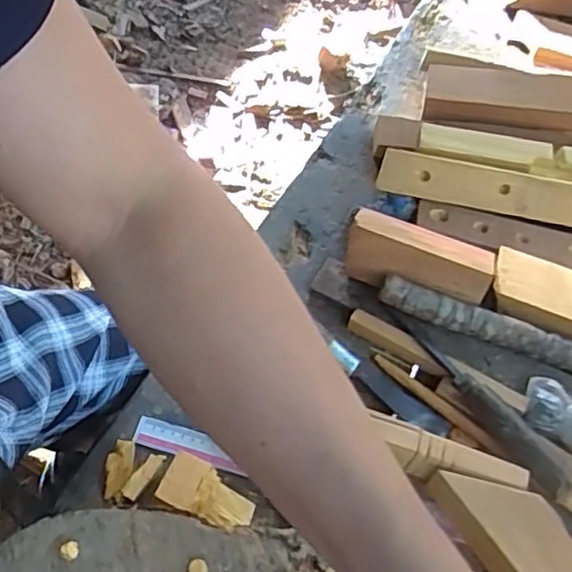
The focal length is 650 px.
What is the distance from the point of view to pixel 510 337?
0.706m

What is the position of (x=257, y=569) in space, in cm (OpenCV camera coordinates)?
(-1.9, 16.5, 39.5)

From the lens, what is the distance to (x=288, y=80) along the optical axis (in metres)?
1.839

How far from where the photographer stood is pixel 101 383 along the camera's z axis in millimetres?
625

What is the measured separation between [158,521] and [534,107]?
0.739 m

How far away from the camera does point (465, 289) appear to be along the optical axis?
0.712 metres

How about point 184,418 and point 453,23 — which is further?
point 453,23

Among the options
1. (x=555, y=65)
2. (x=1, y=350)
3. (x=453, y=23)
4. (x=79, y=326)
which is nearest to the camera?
(x=1, y=350)

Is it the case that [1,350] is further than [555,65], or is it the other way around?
[555,65]

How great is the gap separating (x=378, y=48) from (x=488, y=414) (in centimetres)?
152.4

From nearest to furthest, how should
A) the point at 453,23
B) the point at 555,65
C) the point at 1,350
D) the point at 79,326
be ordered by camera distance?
the point at 1,350
the point at 79,326
the point at 555,65
the point at 453,23

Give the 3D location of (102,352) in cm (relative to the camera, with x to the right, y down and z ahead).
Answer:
(-18.0, 6.3, 62.5)

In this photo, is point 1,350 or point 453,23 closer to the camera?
point 1,350

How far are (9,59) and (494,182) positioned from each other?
2.245 feet

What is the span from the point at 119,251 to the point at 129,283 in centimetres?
1.4

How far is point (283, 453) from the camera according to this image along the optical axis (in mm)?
246

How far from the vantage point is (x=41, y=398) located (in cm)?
51.1

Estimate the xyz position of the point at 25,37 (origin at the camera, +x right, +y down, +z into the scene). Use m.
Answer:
(-0.083, -0.079, 0.196)

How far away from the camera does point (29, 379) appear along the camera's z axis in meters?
0.520

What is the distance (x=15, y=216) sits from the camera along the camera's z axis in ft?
4.779

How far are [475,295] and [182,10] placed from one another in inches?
68.99

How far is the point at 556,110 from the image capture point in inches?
34.87

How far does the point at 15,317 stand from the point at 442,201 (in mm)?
502
